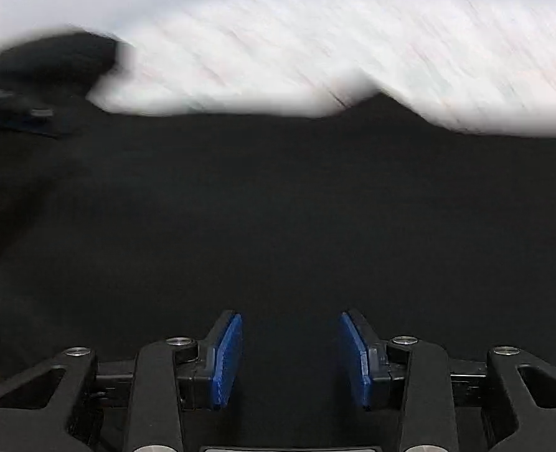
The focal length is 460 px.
Roughly how far is pixel <177, 43> from pixel <120, 10> in the actual scene? A rough figure will do. Reply in plain English.
About 39 in apart.
Which lies at a shorter distance from the camera: pixel <495, 320> or pixel <177, 43>? Reply in plain English.
It looks like pixel <495, 320> is nearer.
How far is pixel <179, 70> from me, looking through this camera? A rough figure will do. Reply in plain English.
It's about 20 in away.
What distance is pixel <120, 10> from the camera at? A rough figure will do. Reply in plain English.
About 54 in from the camera.
How far away does pixel <475, 100> sit from the point where this was shot? A rough figure will do. Reply in plain English.
It's 14 in away.
I'm checking: pixel <536, 338> further than 2.7 in from the camera? True or false?
true
